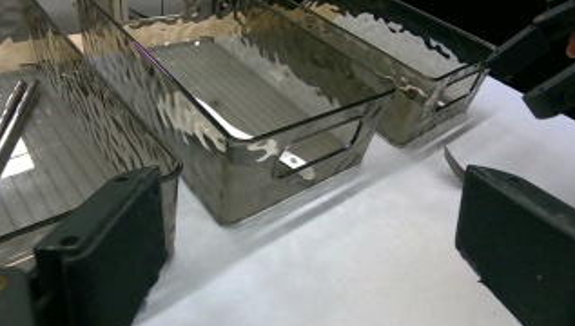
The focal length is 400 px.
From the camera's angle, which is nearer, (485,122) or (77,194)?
(77,194)

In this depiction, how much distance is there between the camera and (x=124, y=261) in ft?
0.248

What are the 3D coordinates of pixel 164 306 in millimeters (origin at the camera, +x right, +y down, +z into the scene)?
(-69, 80, 218)

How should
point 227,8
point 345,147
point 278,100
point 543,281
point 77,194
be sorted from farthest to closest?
point 227,8
point 278,100
point 345,147
point 77,194
point 543,281

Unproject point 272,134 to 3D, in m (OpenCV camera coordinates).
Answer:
(-0.008, -0.016, 0.229)

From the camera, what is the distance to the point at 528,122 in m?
0.473

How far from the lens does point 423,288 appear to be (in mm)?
262

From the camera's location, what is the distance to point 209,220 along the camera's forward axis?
27.1 cm

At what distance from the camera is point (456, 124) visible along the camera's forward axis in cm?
43.8

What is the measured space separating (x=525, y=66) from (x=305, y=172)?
19.7 centimetres

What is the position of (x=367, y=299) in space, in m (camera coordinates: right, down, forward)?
(0.050, 0.086, 0.248)

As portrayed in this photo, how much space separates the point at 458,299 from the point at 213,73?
307mm

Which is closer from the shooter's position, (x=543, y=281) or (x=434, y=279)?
(x=543, y=281)

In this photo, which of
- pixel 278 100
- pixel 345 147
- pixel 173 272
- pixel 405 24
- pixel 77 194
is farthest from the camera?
pixel 405 24

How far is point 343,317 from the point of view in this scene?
235mm

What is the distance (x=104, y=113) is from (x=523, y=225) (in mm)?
247

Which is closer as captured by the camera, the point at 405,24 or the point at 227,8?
the point at 227,8

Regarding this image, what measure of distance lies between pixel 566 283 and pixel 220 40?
44.8 cm

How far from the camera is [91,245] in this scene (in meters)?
0.065

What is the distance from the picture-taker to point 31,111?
0.312 m

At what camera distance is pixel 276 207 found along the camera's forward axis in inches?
11.46

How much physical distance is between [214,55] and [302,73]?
0.401 feet
